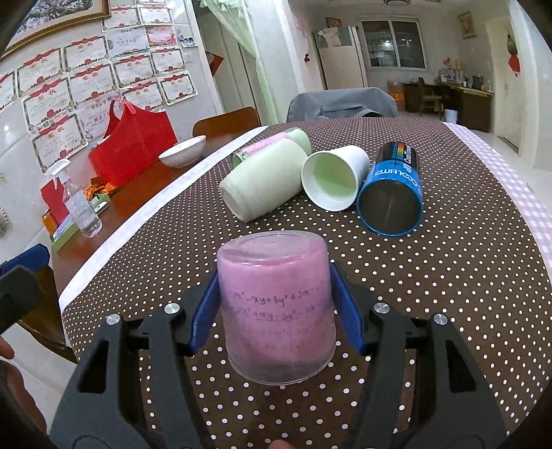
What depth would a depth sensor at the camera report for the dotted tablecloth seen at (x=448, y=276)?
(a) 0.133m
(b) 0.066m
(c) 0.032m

a

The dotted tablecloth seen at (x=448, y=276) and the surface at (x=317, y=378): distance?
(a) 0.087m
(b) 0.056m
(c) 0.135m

c

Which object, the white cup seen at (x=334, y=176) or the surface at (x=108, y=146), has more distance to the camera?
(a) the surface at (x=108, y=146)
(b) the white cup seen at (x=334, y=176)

a

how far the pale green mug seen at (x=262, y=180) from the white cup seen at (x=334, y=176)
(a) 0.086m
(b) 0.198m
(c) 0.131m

a

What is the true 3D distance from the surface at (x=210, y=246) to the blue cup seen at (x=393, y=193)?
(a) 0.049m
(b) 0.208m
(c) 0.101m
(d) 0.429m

b

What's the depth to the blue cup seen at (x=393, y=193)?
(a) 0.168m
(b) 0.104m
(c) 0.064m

a

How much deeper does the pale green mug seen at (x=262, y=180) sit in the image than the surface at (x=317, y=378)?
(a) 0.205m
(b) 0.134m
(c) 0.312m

b

